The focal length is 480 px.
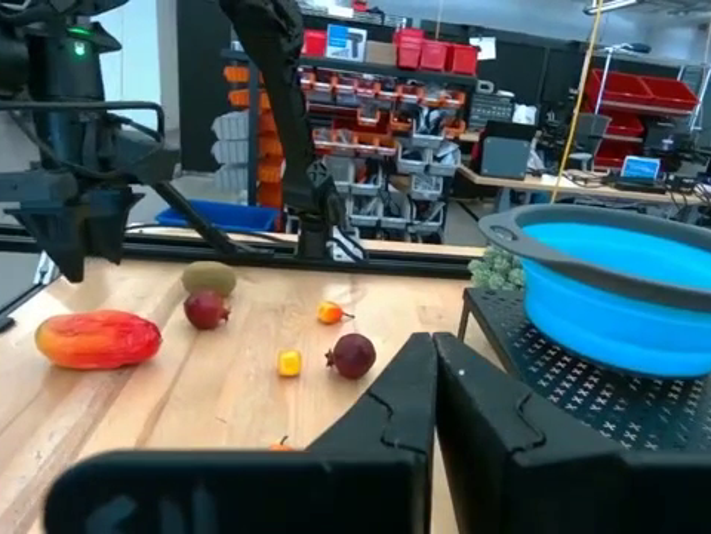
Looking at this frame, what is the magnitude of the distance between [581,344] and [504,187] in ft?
7.236

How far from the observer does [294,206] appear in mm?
772

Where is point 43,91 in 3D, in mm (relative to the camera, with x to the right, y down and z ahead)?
(-256, -145, 409)

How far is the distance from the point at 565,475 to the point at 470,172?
2.487 meters

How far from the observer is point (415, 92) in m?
2.382

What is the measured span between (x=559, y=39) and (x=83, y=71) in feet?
16.886

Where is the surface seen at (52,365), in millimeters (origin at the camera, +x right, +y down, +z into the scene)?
(-313, 102, 511)

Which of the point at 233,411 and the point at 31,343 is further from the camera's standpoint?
the point at 31,343

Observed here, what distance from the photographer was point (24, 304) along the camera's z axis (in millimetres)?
628

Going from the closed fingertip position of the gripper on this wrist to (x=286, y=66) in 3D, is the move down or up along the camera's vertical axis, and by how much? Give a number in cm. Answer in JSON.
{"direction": "up", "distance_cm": 27.8}

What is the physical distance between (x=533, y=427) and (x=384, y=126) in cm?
251.9

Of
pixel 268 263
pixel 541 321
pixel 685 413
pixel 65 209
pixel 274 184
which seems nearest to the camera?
pixel 685 413

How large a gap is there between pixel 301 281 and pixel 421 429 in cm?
71.6

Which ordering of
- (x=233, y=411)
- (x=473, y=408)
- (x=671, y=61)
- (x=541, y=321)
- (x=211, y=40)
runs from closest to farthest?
1. (x=473, y=408)
2. (x=541, y=321)
3. (x=233, y=411)
4. (x=211, y=40)
5. (x=671, y=61)

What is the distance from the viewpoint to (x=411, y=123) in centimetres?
240.2

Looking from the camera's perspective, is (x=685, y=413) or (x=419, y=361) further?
(x=685, y=413)

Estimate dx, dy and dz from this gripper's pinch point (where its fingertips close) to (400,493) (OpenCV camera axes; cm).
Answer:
(-1.4, -0.3, -7.3)

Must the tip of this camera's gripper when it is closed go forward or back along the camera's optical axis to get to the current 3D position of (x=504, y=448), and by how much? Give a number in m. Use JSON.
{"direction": "back", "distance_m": 0.050}

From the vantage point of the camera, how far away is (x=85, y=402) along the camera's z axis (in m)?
0.460

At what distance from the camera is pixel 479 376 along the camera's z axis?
0.264ft

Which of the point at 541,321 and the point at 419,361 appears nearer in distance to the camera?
the point at 419,361

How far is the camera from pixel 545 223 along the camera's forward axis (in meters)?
0.415

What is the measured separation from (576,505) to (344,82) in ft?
8.354

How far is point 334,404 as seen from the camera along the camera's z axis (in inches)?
19.14

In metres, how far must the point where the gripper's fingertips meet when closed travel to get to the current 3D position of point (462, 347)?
0.015

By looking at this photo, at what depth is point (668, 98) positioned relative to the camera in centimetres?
448.9

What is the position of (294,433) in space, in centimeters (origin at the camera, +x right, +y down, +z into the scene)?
(-5.6, 15.3, 44.3)
